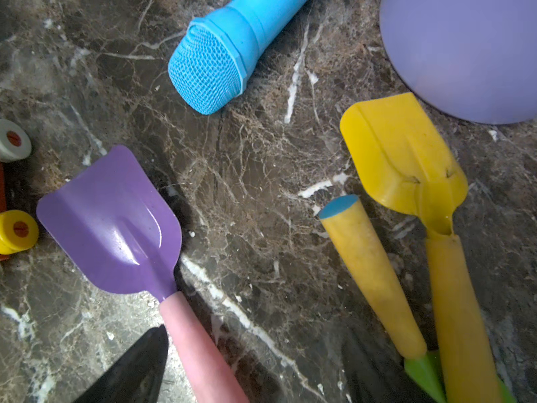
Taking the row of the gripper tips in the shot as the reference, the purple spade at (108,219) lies above it.
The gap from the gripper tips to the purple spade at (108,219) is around 0.127 m.
